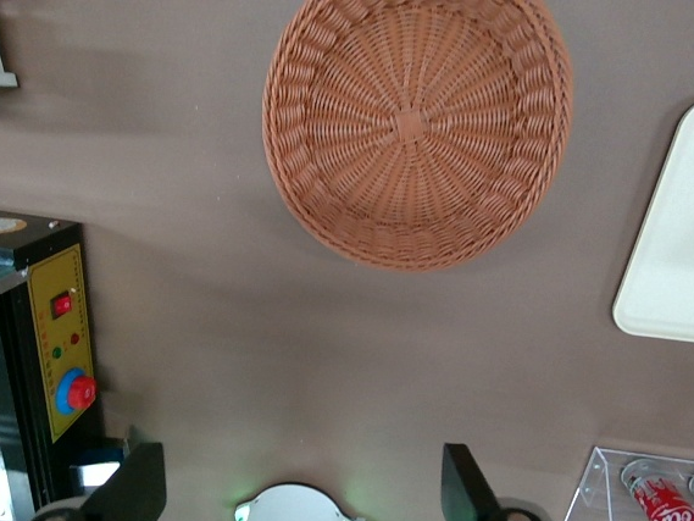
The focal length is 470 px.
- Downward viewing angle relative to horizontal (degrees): 71
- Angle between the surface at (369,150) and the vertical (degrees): 89
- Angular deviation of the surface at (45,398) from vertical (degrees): 9
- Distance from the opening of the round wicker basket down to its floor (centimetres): 4.9
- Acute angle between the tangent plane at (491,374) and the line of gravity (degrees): 90
